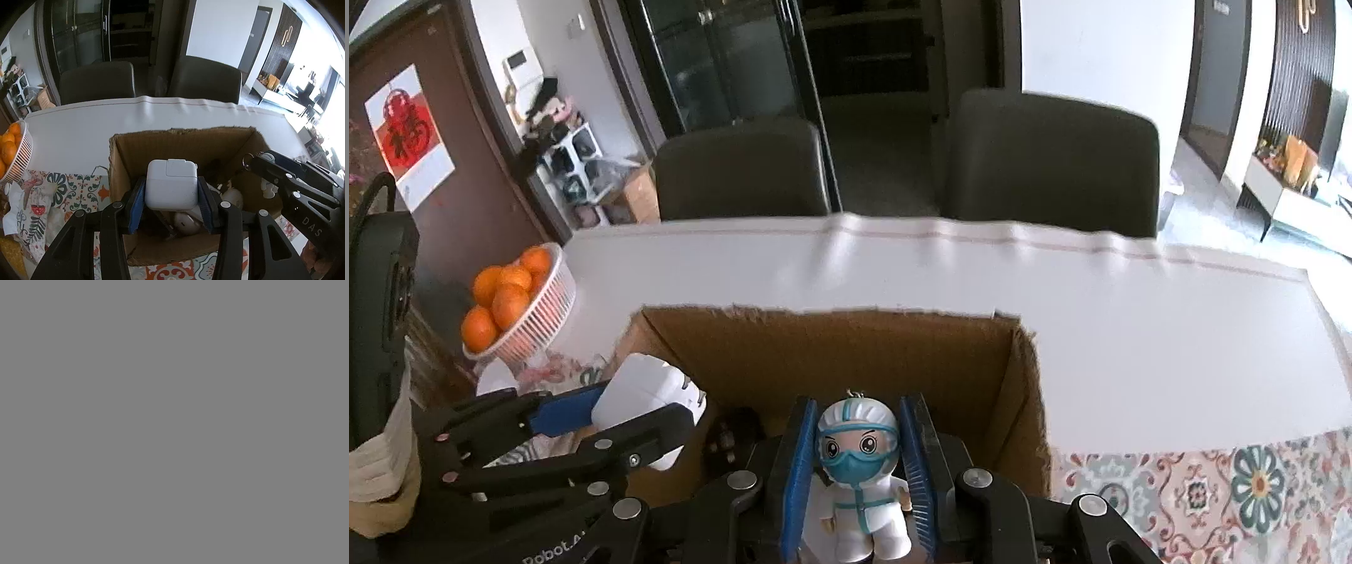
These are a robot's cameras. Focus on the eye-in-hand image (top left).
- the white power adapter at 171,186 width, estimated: 0.043 meters
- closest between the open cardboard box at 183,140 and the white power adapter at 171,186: the white power adapter
